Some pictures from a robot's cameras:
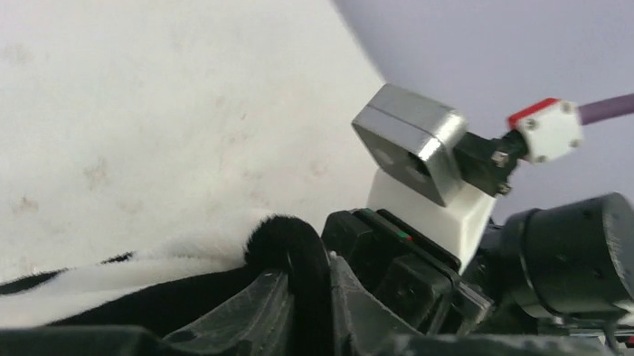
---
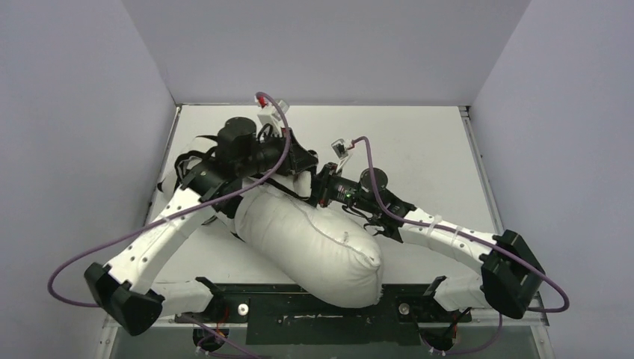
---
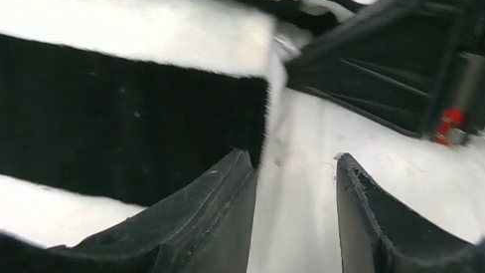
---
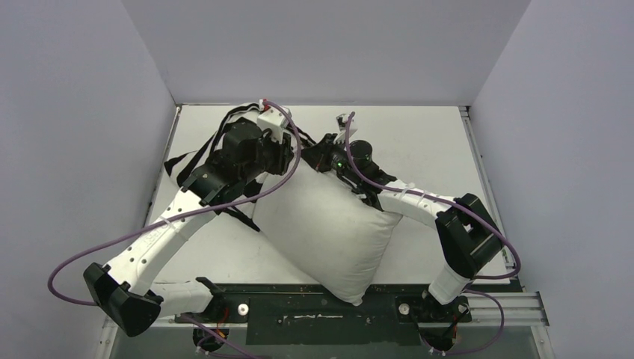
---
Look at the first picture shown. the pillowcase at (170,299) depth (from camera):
13.6 cm.
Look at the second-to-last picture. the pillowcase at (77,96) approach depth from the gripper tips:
4.3 cm.
